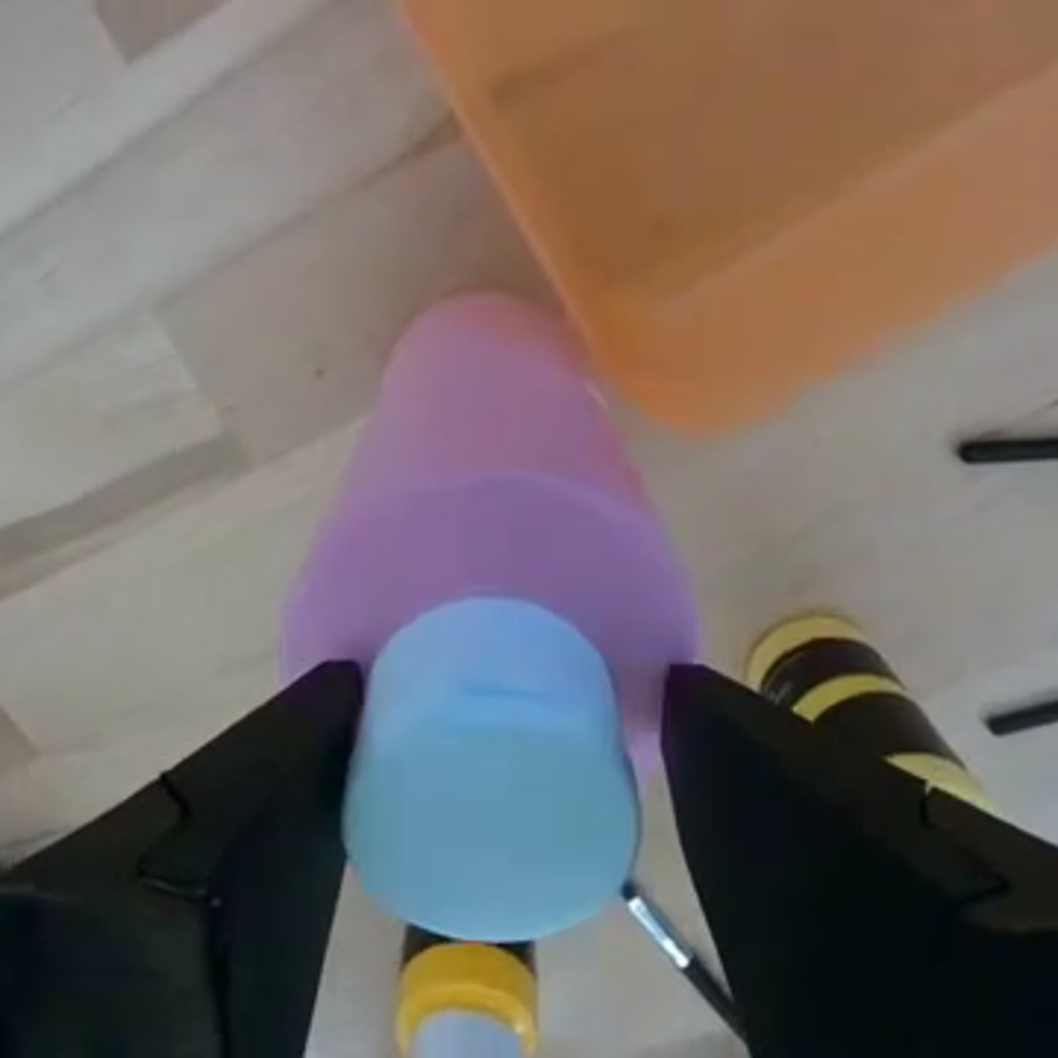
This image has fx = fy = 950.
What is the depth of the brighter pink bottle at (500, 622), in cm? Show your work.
Actual size: about 4.2 cm
Edge pixels: (307, 563), (666, 674)
Apparent size = sqrt((666 - 307)^2 + (674 - 563)^2) = 376 px
Distance = focal length * actual size / apparent size = 950 * 4.2 / 376 = 10.6 cm
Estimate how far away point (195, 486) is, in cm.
24.6
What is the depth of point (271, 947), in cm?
7.1
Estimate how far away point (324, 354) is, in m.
0.23
